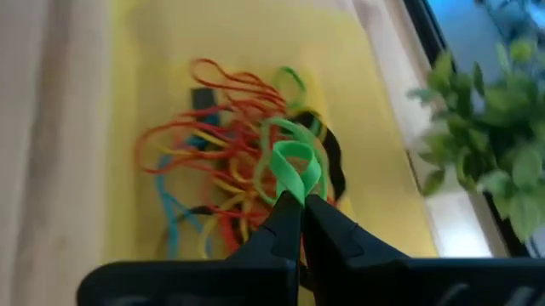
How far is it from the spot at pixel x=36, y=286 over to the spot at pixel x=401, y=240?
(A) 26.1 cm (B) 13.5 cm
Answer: (A)
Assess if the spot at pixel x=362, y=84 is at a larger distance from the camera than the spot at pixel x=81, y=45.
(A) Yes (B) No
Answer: (A)
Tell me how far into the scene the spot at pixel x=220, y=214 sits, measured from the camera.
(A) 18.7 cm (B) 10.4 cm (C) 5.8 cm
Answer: (A)
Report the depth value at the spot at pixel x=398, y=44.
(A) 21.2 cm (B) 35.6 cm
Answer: (B)
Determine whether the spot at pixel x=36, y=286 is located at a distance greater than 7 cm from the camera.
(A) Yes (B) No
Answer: (A)
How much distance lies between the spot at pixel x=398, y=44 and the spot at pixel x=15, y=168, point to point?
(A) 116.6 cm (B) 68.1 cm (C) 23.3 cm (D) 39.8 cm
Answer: (D)
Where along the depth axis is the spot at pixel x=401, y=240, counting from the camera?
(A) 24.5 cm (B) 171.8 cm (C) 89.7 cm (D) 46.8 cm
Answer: (A)
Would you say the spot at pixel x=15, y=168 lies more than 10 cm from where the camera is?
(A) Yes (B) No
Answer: (A)
